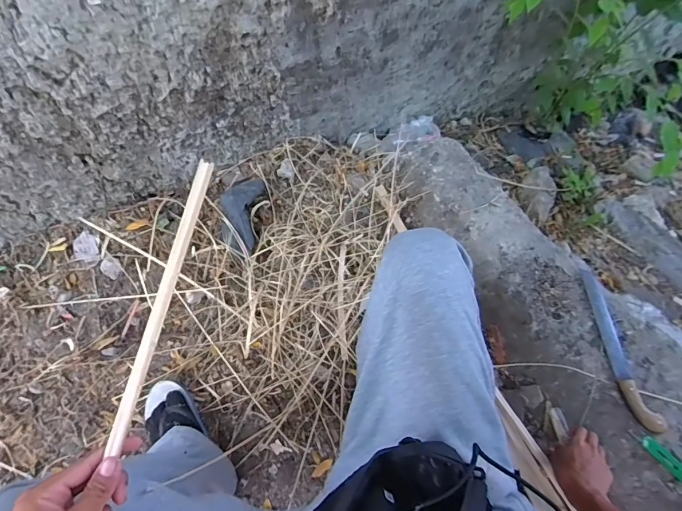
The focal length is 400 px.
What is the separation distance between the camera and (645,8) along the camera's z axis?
120.8 centimetres

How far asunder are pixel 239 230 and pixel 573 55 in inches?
50.42

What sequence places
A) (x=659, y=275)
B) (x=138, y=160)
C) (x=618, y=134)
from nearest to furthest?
1. (x=138, y=160)
2. (x=659, y=275)
3. (x=618, y=134)

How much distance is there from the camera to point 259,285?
919mm

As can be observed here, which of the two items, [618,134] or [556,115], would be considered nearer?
[556,115]

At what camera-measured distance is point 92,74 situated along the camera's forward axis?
681 mm

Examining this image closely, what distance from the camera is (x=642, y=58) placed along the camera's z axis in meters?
1.526

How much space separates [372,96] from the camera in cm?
110.1

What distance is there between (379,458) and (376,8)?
2.931 ft

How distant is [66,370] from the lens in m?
0.833

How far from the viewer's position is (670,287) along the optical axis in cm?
112.7

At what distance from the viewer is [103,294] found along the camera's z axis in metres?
0.880

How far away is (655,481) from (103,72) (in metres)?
1.193

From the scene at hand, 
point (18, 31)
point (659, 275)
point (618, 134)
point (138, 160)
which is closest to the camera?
point (18, 31)

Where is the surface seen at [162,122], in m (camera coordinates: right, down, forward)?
(-0.371, -0.275, 0.828)

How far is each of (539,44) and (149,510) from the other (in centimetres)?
152.2

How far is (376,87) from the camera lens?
107.7 cm

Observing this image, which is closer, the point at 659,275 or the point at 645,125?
the point at 659,275

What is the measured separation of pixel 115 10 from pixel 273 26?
0.922ft

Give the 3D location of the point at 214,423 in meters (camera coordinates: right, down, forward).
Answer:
(-0.260, 0.347, 0.825)

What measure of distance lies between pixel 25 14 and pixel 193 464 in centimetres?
74.3

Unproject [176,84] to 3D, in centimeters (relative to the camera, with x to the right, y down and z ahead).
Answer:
(-32.2, -33.3, 78.0)

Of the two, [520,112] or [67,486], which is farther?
[520,112]
